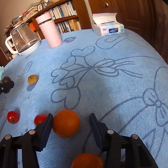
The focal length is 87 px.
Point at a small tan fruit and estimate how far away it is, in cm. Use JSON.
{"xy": [32, 79], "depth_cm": 20.3}
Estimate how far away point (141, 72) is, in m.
0.138
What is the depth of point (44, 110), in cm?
15.5
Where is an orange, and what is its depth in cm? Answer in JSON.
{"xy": [66, 123], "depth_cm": 9.7}
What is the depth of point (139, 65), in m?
0.149
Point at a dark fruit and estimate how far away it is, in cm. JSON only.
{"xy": [5, 80], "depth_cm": 17.0}
